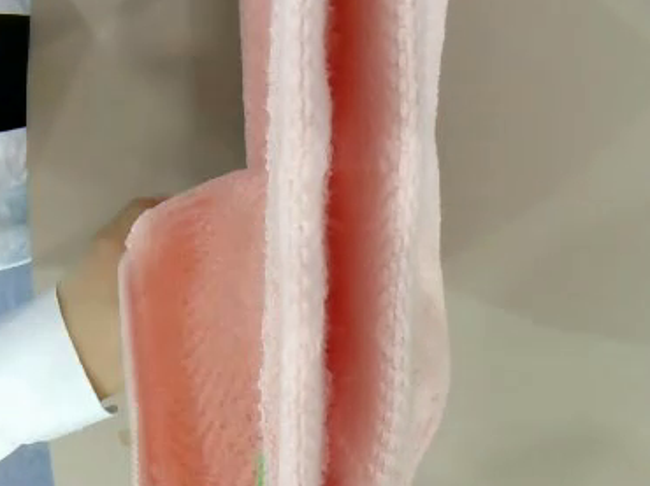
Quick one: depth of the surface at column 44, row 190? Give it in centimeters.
around 54.5 cm
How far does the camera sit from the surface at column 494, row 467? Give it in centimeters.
around 47.3 cm
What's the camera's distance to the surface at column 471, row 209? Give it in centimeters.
around 45.5 cm
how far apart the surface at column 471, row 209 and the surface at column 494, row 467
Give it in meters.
around 0.205 m
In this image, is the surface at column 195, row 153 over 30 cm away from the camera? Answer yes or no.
yes
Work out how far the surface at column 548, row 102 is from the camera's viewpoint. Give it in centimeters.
around 43.1 cm
